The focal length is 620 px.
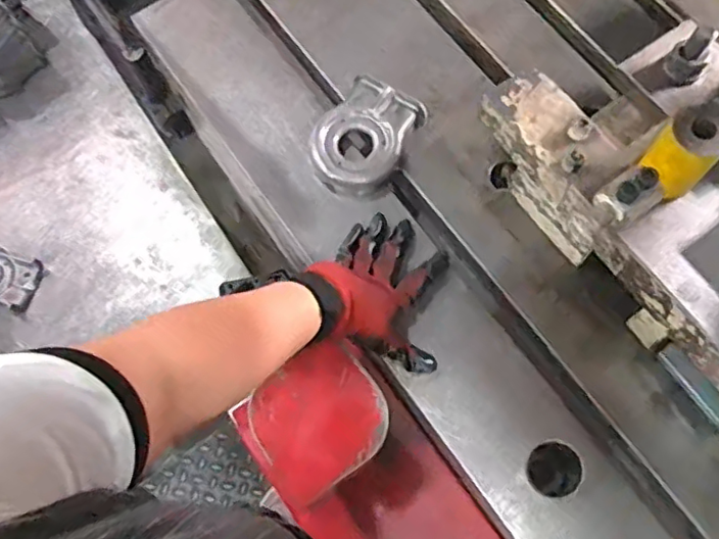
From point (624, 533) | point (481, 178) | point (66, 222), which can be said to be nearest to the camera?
point (624, 533)

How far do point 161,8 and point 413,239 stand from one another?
42.5 cm

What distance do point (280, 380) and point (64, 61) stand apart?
92.6cm

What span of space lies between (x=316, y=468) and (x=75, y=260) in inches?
28.62

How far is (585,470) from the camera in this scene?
56.9 centimetres

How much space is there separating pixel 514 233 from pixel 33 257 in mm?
842

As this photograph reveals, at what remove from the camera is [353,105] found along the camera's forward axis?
0.689 m

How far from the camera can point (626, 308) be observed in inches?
23.74

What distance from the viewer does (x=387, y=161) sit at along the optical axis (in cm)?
67.3

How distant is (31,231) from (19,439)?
95.0cm

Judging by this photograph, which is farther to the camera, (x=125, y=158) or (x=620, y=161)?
(x=125, y=158)

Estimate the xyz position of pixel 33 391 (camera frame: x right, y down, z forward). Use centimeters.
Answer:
(-15.2, 5.7, 29.0)

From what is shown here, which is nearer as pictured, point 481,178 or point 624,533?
point 624,533

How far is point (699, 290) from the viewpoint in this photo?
523 millimetres

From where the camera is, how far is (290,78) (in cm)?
74.8

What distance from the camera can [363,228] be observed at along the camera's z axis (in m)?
0.650

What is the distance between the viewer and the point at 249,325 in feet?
1.427

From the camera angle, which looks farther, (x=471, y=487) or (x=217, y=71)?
(x=217, y=71)

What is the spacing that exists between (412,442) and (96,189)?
0.799 metres

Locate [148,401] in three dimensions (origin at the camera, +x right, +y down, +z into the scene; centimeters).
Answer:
(-12.2, 7.7, 35.9)

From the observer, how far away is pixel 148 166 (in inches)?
44.13

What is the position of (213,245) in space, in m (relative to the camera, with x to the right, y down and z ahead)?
(-0.250, -0.040, 1.081)

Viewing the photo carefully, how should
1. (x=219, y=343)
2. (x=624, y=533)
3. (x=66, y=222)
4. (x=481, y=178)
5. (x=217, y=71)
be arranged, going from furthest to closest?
(x=66, y=222), (x=217, y=71), (x=481, y=178), (x=624, y=533), (x=219, y=343)
